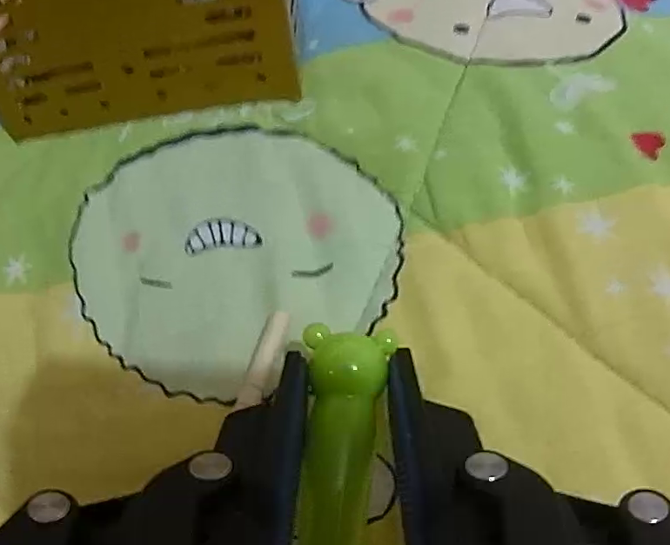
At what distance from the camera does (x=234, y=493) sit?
7.6cm

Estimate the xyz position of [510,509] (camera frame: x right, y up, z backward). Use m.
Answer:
(0.024, -0.033, -0.067)

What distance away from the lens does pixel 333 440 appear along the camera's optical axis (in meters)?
0.11

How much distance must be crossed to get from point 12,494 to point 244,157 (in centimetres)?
14.5

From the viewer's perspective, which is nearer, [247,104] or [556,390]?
[556,390]

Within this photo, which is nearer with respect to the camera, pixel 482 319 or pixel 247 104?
pixel 482 319

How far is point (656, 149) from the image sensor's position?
0.17 m

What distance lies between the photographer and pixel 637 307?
0.465ft

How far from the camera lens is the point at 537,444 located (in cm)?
12.7

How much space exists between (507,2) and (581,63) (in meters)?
0.06

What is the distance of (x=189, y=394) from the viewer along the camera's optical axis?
14.7 cm

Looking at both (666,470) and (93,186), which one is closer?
(666,470)

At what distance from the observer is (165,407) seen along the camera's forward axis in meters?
0.14

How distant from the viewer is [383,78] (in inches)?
8.52

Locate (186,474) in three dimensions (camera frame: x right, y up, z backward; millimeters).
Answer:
(-22, -31, -76)

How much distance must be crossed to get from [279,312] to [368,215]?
45 mm

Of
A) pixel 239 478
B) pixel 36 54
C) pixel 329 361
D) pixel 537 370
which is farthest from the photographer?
pixel 36 54

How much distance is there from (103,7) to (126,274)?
10.9 centimetres

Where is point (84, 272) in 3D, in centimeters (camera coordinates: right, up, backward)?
(-8.7, -0.1, -17.3)

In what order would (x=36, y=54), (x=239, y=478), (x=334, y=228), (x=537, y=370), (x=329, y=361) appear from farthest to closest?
(x=36, y=54) → (x=334, y=228) → (x=537, y=370) → (x=329, y=361) → (x=239, y=478)

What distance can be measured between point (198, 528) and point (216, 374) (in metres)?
0.09

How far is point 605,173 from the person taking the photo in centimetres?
17.0

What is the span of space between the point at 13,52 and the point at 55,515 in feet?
0.69
